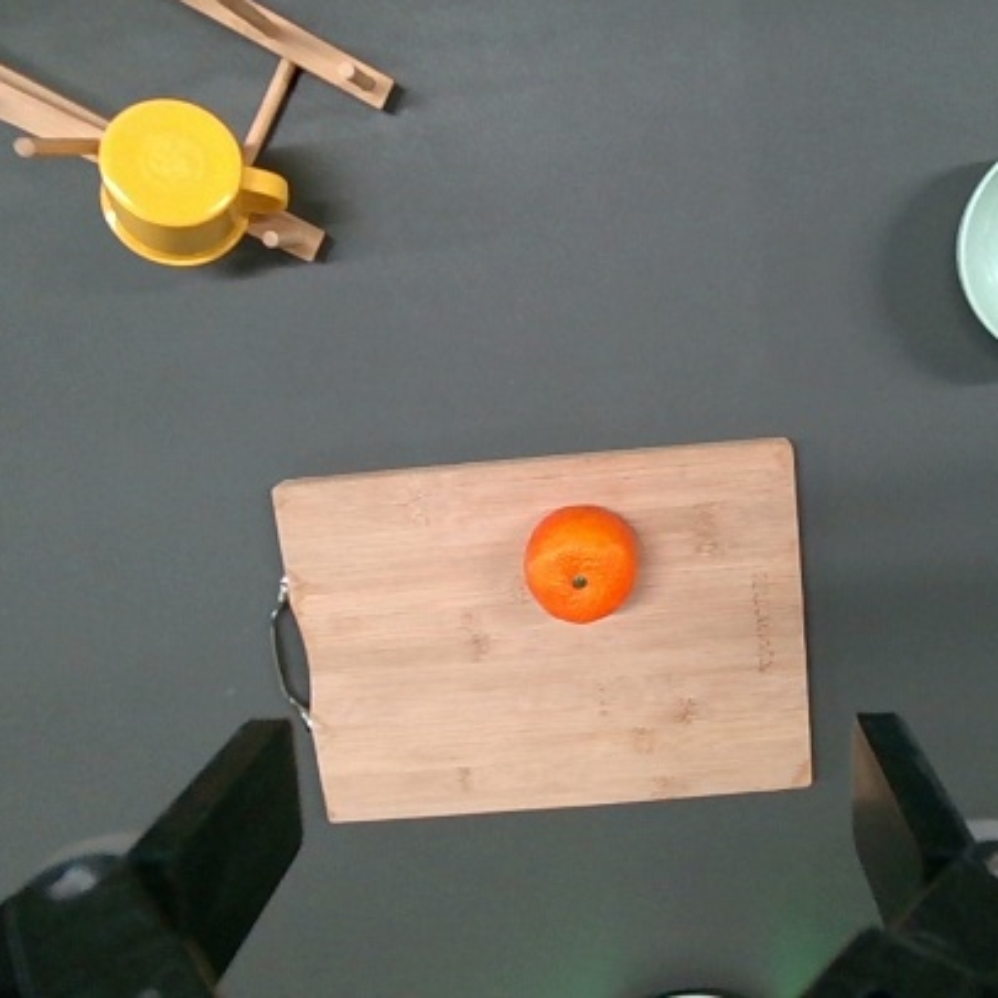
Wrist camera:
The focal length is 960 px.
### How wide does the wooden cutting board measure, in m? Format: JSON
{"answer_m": 0.327}

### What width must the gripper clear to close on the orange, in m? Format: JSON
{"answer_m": 0.068}

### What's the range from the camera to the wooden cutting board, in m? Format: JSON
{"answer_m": 0.634}

